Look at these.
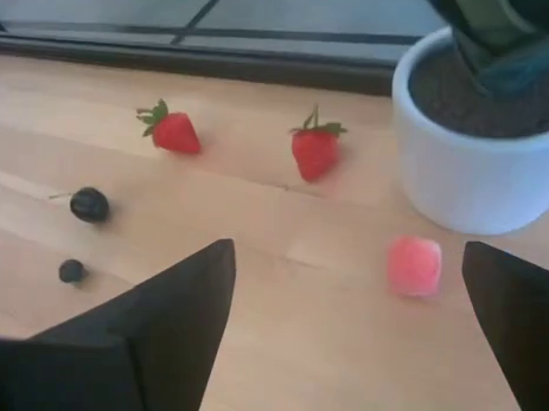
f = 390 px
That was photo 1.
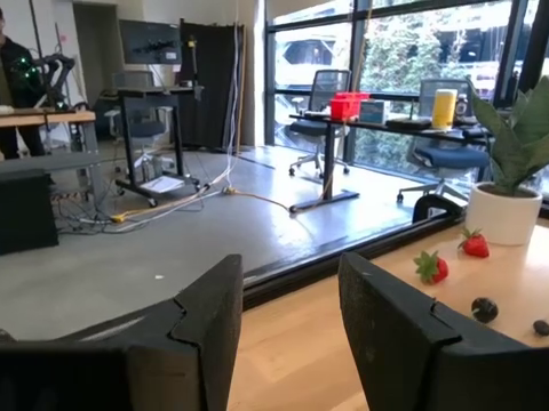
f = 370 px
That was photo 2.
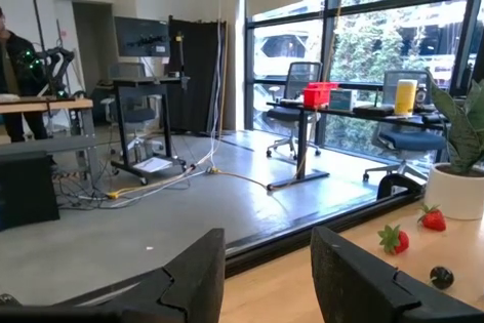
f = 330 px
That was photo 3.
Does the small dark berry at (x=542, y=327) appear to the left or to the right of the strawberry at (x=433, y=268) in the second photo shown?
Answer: right
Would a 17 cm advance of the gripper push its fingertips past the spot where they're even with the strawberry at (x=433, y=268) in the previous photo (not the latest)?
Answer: no
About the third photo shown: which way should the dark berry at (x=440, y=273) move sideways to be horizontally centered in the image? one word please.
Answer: left
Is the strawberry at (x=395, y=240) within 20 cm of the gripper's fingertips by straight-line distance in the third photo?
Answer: no
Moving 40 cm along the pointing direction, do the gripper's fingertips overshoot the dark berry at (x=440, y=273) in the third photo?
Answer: yes
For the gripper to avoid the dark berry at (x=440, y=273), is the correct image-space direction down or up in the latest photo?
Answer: up
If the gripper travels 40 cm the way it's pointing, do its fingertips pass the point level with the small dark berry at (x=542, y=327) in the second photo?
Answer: yes
